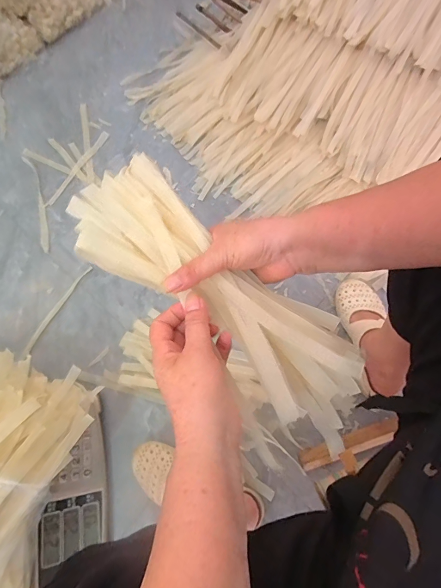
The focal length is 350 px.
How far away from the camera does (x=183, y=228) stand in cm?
33.0

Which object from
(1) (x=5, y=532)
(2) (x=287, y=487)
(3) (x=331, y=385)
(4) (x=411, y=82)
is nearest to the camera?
(3) (x=331, y=385)

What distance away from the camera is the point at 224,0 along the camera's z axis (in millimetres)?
1064

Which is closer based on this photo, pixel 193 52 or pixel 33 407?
pixel 33 407

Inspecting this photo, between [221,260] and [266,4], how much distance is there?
0.973 meters

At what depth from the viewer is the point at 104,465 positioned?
0.634 metres

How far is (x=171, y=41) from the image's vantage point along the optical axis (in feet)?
3.577

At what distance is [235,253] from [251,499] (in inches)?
18.53

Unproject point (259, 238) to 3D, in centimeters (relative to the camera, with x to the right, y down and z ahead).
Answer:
(3.4, -4.8, 30.2)

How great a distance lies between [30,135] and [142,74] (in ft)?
1.225

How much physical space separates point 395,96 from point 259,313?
0.762 m

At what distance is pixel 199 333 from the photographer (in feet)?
0.948

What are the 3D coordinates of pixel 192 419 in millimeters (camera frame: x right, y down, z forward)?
(-21, 93, 257)

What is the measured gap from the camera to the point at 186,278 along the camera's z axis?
30.9cm

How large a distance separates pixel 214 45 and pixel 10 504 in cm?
115.9

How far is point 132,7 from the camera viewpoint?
118.4 centimetres

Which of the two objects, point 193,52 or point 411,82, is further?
point 193,52

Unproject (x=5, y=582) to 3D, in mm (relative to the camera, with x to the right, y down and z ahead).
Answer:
(-264, 354, 425)

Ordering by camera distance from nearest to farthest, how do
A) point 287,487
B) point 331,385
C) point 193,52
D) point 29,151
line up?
point 331,385 → point 287,487 → point 29,151 → point 193,52

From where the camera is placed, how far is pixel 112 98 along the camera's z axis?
1013 mm

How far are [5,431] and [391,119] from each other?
0.943 m

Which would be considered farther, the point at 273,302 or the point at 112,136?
the point at 112,136

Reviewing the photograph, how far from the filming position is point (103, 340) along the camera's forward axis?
0.742 meters
